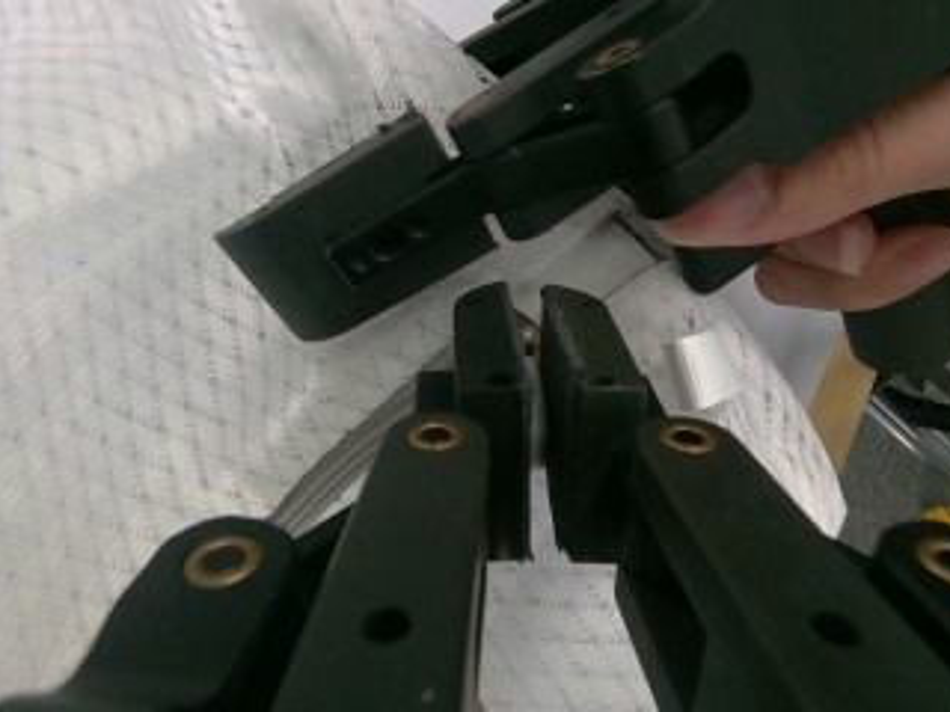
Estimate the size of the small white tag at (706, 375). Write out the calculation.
True size ~ 1.6 cm
Endpoints: (687, 336), (720, 403)
Apparent size = sqrt((720 - 687)**2 + (403 - 336)**2) = 75 px
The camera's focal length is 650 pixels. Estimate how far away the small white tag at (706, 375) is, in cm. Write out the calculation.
Depth = focal length * true size / apparent size = 650 * 1.6 / 75 = 13.9 cm
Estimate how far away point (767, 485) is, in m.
0.07
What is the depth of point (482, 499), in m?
0.07
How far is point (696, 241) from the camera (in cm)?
11.7
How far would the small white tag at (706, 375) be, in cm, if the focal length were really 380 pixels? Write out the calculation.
Depth = focal length * true size / apparent size = 380 * 1.6 / 75 = 8.1 cm
